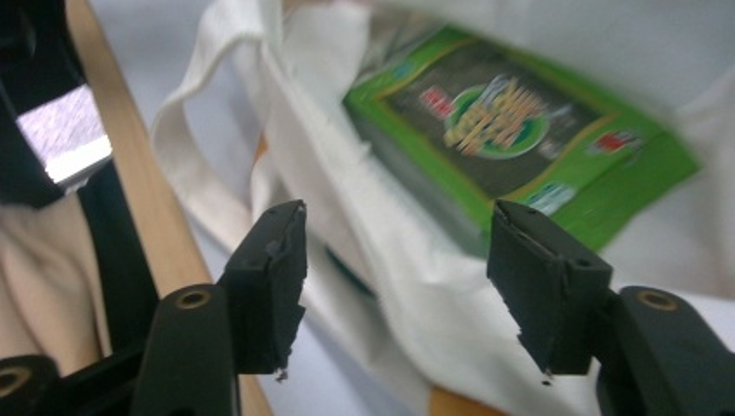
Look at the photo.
Prompt: depth check: the spot at <162, 229> vs the packet at <510, 130>, which is farther
(A) the packet at <510, 130> (B) the spot at <162, 229>
Response: (B) the spot at <162, 229>

Prompt: For this image, is the spot at <555, 240> less than 0.05 metres away from the camera?
(A) No (B) Yes
Response: (A) No

Prompt: Next, the distance between the spot at <702, 71> and the packet at <510, 130>.
(A) 0.085 metres (B) 0.053 metres (C) 0.135 metres (D) 0.033 metres
Response: (A) 0.085 metres

